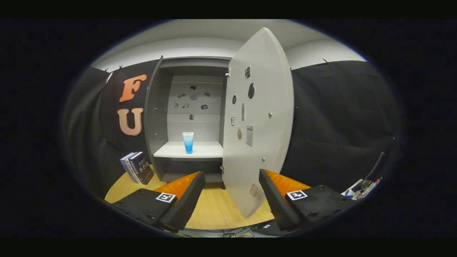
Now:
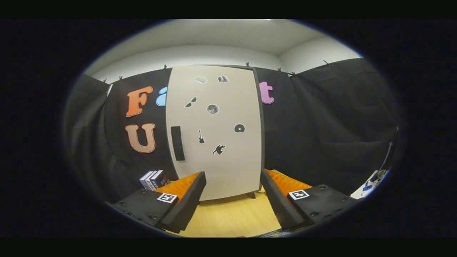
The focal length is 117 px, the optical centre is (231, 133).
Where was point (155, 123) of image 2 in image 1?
[143, 108]
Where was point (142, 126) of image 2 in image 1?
[132, 110]
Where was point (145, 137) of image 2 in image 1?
[134, 120]
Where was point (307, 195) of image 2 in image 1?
on the gripper
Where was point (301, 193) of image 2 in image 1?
on the gripper
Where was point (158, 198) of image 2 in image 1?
on the gripper
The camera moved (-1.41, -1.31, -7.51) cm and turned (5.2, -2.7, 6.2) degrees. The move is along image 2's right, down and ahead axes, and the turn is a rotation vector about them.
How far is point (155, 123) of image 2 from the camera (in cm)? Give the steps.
Same point in image 1: (143, 108)
Lens distortion: too large to triangulate
Depth ≈ 77.8 cm
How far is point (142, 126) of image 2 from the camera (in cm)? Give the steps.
Same point in image 1: (132, 110)
Lens distortion: too large to triangulate
Depth ≈ 73.4 cm
